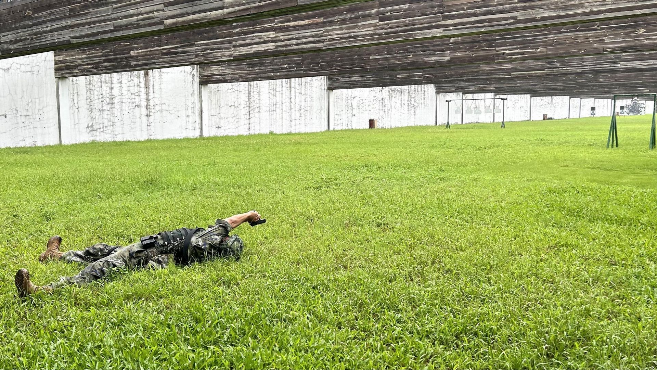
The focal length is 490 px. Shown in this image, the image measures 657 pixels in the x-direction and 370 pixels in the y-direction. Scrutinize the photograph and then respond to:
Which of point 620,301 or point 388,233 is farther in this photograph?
point 388,233

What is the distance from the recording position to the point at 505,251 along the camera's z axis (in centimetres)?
464

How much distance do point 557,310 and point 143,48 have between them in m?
15.8

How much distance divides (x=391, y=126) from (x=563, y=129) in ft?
44.4

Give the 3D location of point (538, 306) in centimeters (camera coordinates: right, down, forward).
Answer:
(146, 84, 339)

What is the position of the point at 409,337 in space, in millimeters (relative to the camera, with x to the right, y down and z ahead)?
(499, 938, 3016)

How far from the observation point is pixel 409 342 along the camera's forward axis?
2934mm

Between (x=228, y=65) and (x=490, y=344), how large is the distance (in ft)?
73.0

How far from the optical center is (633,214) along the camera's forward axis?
607 cm

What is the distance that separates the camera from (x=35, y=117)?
1864 cm

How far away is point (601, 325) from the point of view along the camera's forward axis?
122 inches

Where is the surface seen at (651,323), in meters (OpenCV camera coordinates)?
(2.07, 0.89, 3.14)

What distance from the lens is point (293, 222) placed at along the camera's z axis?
6.06 metres

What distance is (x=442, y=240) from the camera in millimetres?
5090

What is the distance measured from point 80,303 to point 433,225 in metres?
3.77

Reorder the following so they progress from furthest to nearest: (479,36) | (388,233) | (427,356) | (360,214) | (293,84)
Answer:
(293,84)
(479,36)
(360,214)
(388,233)
(427,356)

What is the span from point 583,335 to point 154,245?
3.46 m

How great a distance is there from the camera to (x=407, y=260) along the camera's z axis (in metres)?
4.41

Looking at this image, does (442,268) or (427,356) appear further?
(442,268)

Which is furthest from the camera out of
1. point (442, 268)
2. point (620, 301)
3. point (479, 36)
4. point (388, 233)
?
point (479, 36)

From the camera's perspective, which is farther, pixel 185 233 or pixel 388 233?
pixel 388 233

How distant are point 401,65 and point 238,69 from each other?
790 cm

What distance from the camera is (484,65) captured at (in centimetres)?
2573
